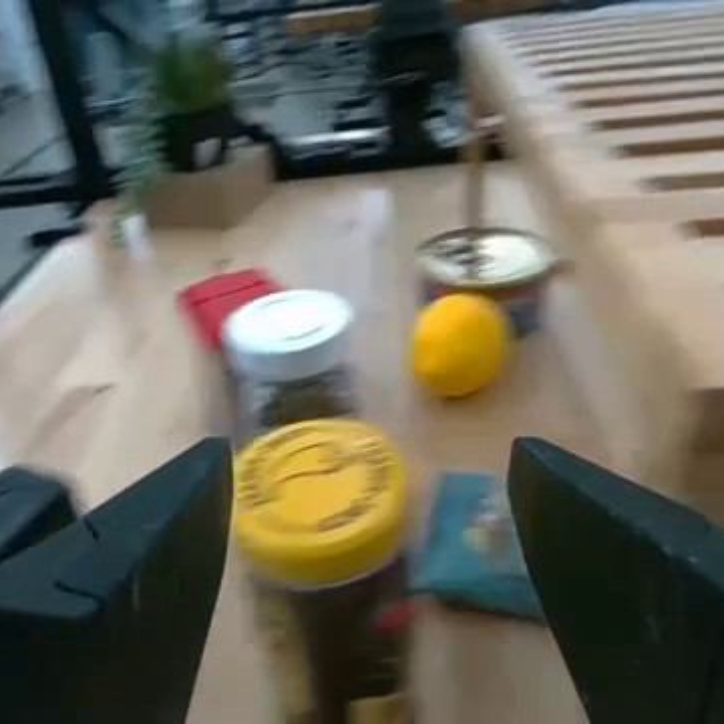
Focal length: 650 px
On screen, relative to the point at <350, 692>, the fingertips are higher.
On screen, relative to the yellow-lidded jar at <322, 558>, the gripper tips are higher.
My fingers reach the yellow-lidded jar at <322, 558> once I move 0.9 centimeters left, 4.1 centimeters down and 3.1 centimeters forward.
